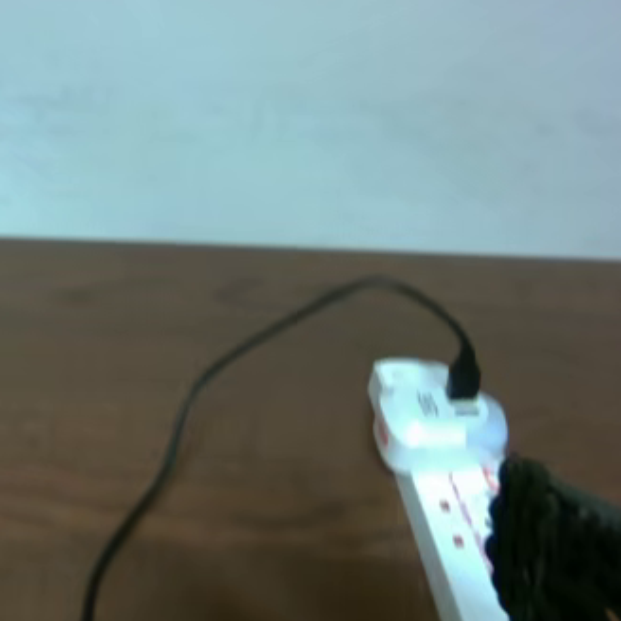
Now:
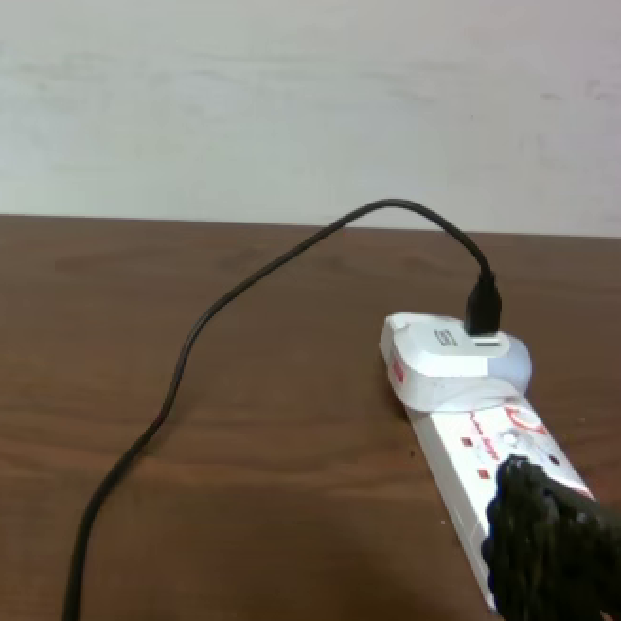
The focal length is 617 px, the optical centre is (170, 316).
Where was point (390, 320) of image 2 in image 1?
[379, 371]
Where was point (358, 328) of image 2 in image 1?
[352, 366]
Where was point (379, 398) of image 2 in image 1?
[367, 449]
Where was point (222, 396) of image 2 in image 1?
[219, 447]
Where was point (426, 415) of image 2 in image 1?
[408, 478]
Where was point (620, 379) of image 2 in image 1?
[597, 424]
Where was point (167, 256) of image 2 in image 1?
[166, 285]
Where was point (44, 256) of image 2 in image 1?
[46, 286]
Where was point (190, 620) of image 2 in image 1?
out of view
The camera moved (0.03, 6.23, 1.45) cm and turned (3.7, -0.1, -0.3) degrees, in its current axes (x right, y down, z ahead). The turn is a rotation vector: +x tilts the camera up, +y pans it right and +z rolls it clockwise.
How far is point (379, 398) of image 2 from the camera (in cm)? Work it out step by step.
Same point in image 1: (367, 449)
Lens distortion: small
Corrected for the turn = (367, 449) rotated by (-3.7, 0.1, 0.3) degrees = (371, 492)
Shift in y = 492 - 398 = 94 px
Pixels from centre = 492 - 316 = 176 px
Depth = (focal length * move down - pixels from centre * move ahead) / shift = (617 * 6.23 - 176 * 1.45) / 94 = (3843.91 - 255.2) / 94 = 3588.71 / 94 = 38.2 cm
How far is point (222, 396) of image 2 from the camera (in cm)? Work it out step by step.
Same point in image 1: (219, 447)
Lens distortion: small
Corrected for the turn = (219, 447) rotated by (-3.7, 0.1, 0.3) degrees = (220, 490)
Shift in y = 490 - 396 = 94 px
Pixels from centre = 490 - 316 = 174 px
Depth = (focal length * move down - pixels from centre * move ahead) / shift = (617 * 6.23 - 174 * 1.45) / 94 = (3843.91 - 252.3) / 94 = 3591.61 / 94 = 38.2 cm
